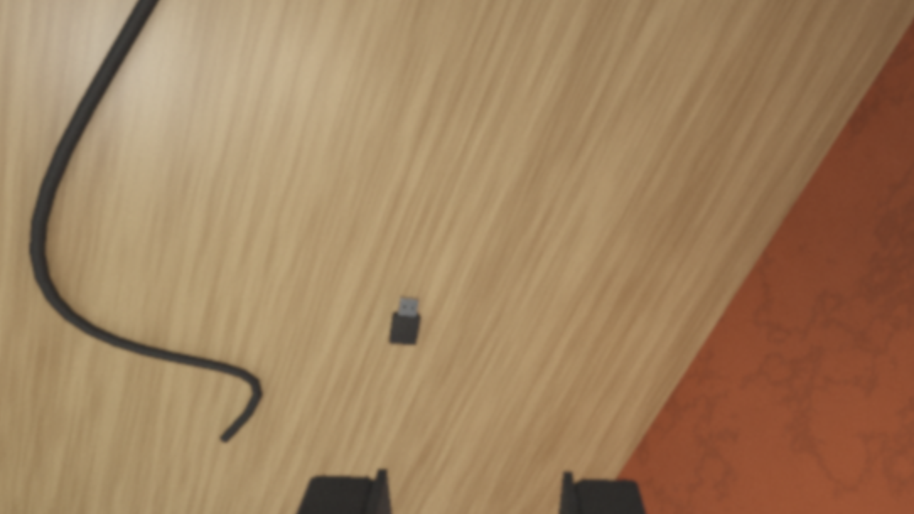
Q: Still short of the USB stick after the jaws advance 0.4 m straight ahead?
A: no
Q: Check the distance from my fingertips to pixel <720, 137>. Answer in a sentence.
A: Right now, pixel <720, 137> is 0.35 m from the gripper tips.
Q: How far is it from the fingertips to pixel <663, 206>? Tell me briefly.
A: Distance from the fingertips to pixel <663, 206>: 0.33 m.
Q: Please say whether the USB stick lies to the right of the robot's hand.
A: no
